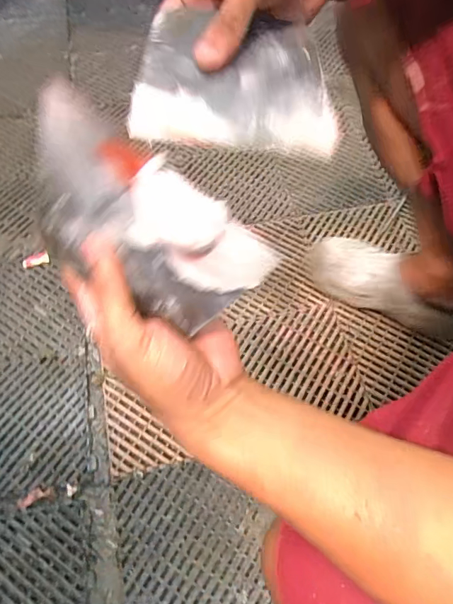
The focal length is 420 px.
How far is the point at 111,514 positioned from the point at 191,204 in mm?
522

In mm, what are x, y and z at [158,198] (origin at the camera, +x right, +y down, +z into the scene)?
(-36, -54, 220)

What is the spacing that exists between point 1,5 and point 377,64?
1.33 metres

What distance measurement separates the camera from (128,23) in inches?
43.50

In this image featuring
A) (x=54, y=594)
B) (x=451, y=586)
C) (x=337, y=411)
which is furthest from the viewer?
(x=337, y=411)

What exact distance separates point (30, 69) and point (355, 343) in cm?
100.7

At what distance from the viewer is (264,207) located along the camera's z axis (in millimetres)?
844

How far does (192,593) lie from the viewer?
540mm

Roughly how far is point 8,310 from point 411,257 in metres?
0.67

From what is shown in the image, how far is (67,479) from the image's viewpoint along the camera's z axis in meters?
0.60

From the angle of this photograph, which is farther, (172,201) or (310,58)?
(310,58)

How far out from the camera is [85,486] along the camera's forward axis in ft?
1.97

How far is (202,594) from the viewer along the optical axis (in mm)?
540

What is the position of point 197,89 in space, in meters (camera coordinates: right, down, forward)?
(-0.020, -0.147, 0.291)

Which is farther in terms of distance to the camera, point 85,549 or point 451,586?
point 85,549

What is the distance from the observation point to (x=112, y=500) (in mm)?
590

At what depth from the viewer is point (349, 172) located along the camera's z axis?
0.90 m

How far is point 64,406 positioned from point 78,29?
986mm

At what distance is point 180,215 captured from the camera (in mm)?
220

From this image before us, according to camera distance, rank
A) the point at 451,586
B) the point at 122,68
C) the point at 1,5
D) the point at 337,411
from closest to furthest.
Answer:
the point at 451,586
the point at 337,411
the point at 122,68
the point at 1,5

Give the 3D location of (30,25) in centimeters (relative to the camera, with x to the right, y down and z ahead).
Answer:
(-48.3, -68.3, 104.3)

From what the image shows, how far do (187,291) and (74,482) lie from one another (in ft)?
1.57

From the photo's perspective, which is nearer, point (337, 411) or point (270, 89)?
point (270, 89)
